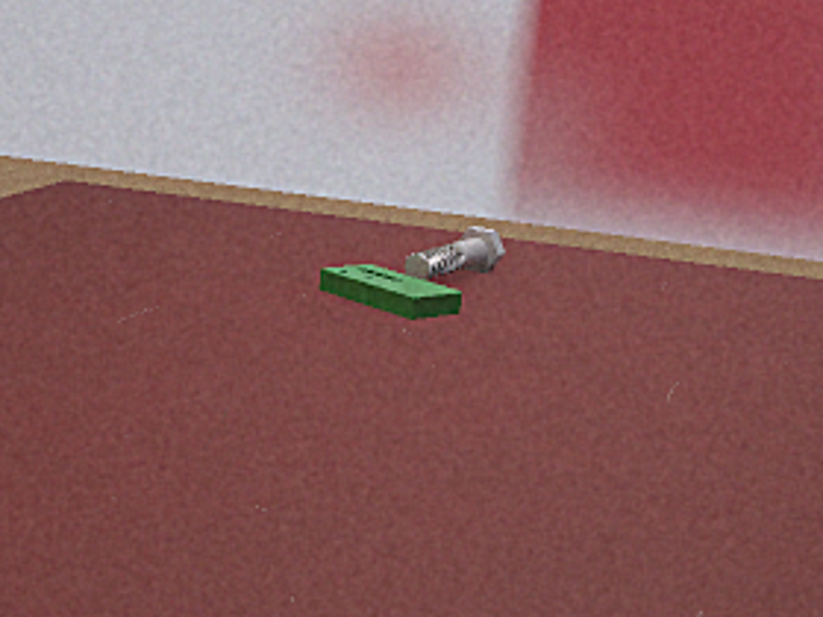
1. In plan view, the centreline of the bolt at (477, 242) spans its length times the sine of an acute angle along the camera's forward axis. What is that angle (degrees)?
63 degrees
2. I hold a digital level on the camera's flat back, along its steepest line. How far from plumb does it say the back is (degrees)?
13 degrees
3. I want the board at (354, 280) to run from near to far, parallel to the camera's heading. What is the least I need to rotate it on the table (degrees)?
47 degrees
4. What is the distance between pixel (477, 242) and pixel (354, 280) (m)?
0.15 meters
